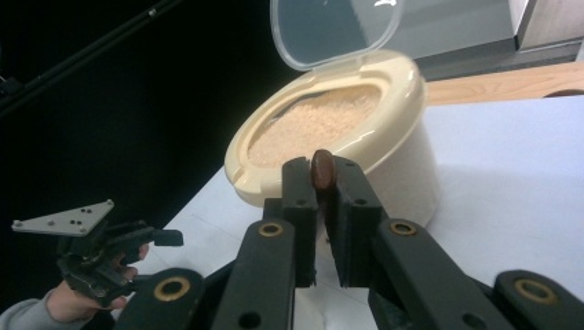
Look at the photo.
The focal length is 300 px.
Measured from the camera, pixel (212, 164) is 1.377 meters away.
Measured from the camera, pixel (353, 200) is 0.079 meters away.
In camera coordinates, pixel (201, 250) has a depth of 0.479 meters.
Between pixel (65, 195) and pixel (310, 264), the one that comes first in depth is pixel (310, 264).
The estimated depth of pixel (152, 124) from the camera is 1.175 meters.
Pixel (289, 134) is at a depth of 0.308 meters.
